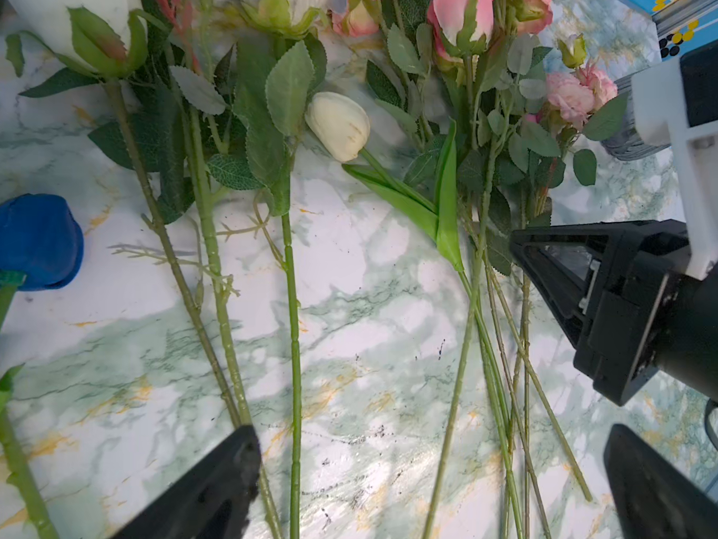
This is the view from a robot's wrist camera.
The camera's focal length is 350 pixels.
farther from camera (the spot at column 690, row 379 vs the spot at column 256, row 86): The spot at column 256, row 86
viewer distance to the spot at column 388, row 502: 26.7 cm
distance camera to the spot at column 435, row 191: 26.1 cm
the spot at column 350, row 438 z distance from camera: 25.9 cm
the spot at column 359, row 117 camera depth: 24.5 cm
